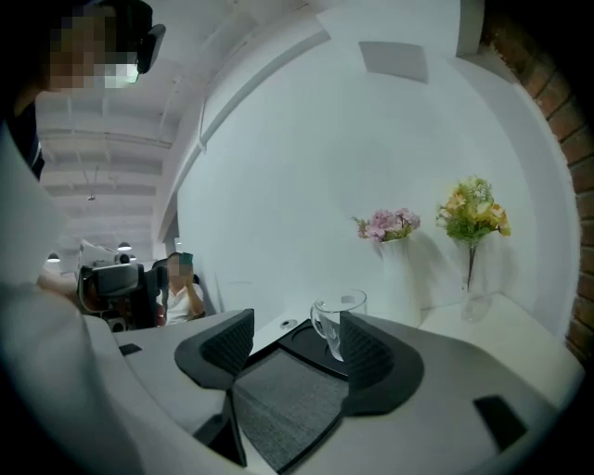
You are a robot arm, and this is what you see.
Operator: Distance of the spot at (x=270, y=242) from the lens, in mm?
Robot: around 626 millimetres
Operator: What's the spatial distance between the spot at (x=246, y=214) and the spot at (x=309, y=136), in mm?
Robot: around 479 millimetres
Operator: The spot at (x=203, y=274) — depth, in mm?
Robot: around 1118 millimetres
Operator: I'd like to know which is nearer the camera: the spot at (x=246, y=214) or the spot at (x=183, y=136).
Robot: the spot at (x=246, y=214)
